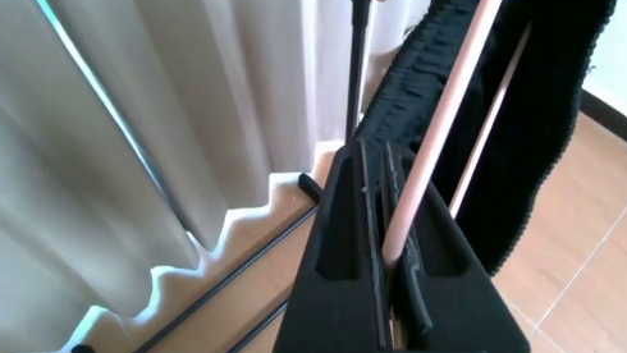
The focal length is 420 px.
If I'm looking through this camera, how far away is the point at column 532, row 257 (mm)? 1210 millimetres
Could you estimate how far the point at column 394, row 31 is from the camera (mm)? 1183 millimetres
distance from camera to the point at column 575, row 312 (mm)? 1115 millimetres
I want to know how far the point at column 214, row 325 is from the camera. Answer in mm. 1134 millimetres
